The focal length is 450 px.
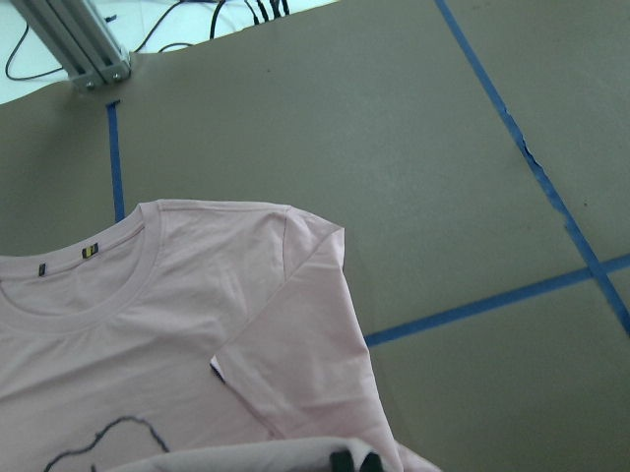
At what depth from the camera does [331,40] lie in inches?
20.81

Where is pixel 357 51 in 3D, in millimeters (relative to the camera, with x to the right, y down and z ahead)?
(47, -208, 516)

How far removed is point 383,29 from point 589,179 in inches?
10.90

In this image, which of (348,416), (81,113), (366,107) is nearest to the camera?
(348,416)

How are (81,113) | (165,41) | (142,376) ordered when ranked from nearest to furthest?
(142,376) < (81,113) < (165,41)

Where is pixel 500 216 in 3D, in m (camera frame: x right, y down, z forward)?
(0.165, -0.016, 0.408)

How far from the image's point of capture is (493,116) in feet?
1.50

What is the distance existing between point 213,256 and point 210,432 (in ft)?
0.50

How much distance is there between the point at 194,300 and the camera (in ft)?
1.34

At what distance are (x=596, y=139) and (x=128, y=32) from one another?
0.69 meters

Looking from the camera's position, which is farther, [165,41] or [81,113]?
[165,41]

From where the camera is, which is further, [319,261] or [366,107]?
[366,107]

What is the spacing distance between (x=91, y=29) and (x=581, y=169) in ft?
1.66

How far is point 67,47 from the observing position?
19.04 inches

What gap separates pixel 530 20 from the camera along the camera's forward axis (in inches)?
19.87

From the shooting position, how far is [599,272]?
0.38 m

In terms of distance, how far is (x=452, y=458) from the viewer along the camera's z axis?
0.33m

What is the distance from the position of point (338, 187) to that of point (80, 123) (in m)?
0.31

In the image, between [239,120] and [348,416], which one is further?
[239,120]

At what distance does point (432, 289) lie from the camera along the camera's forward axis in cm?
38.7

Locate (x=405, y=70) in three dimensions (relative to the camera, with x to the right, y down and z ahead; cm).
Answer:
(9.7, -17.9, 49.6)

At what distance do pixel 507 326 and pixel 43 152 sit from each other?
50.8cm

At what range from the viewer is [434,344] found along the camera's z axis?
368 mm
